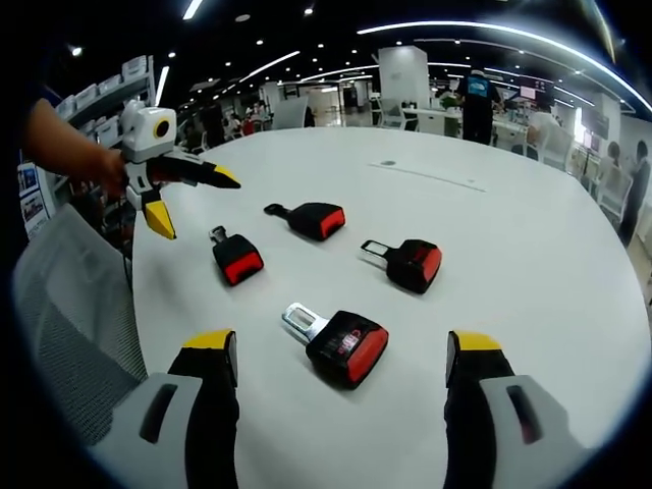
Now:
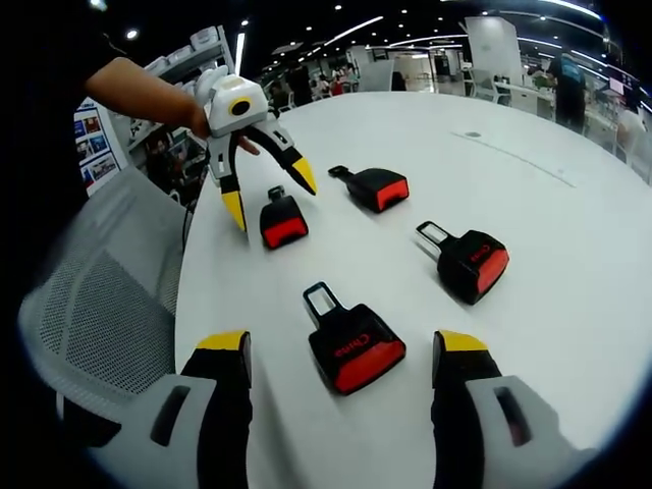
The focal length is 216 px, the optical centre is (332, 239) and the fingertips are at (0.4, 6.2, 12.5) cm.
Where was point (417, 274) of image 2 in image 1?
[370, 282]
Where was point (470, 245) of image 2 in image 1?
[409, 249]
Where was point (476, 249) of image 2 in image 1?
[415, 251]
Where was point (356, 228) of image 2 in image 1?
[305, 256]
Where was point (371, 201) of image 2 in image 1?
[315, 231]
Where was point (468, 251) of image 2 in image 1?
[409, 254]
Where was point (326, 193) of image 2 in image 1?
[267, 230]
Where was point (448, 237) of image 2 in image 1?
[389, 249]
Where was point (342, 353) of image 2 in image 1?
[344, 349]
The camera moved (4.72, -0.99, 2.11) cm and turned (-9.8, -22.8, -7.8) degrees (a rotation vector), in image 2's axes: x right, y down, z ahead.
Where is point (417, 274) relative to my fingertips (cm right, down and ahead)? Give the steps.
Match in image 1: (370, 282)
Lens distortion: too large to triangulate
Depth by eye ≈ 16.9 cm
Right of the camera ≈ 7.0 cm
Down from the camera ≈ 2.9 cm
From the fingertips = (right, down, depth) - fingertips = (7.0, 2.9, 16.9) - (0.4, 6.2, 12.5) = (6.6, -3.3, 4.4) cm
Between the fingers? no
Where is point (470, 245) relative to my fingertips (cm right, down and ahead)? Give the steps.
Match in image 1: (409, 249)
Lens distortion: too large to triangulate
Depth by eye ≈ 14.2 cm
Right of the camera ≈ 10.5 cm
Down from the camera ≈ 0.4 cm
From the fingertips = (right, down, depth) - fingertips = (10.5, 0.4, 14.2) - (0.4, 6.2, 12.5) = (10.1, -5.8, 1.7) cm
Between the fingers? no
